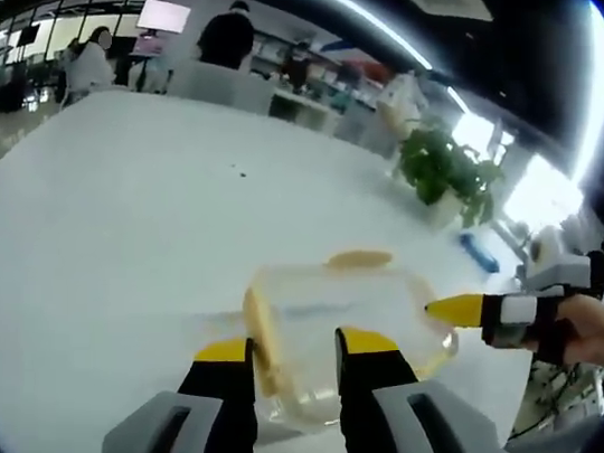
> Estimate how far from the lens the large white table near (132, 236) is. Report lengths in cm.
19.9 centimeters
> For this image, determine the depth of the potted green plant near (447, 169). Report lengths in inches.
21.8 inches
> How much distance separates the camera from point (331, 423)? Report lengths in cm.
12.7 centimeters
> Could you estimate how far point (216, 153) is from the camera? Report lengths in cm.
42.7 centimeters
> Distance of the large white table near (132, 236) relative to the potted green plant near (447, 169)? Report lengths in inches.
27.4 inches
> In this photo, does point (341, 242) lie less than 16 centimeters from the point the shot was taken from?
No
